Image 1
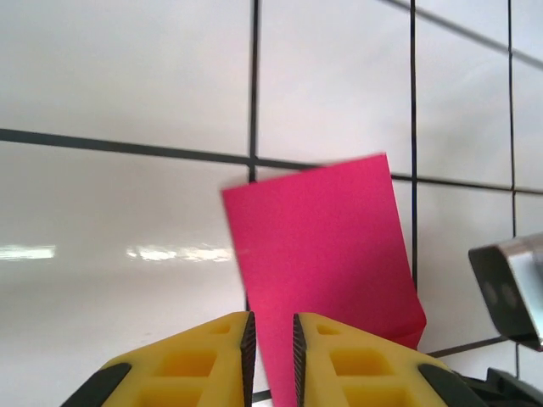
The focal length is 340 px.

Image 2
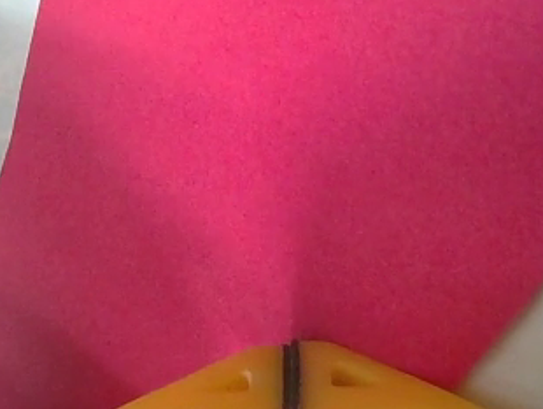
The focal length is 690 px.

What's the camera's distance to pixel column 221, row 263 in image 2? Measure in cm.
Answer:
10.3 centimetres
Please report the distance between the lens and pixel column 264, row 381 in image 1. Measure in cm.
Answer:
14.3 centimetres
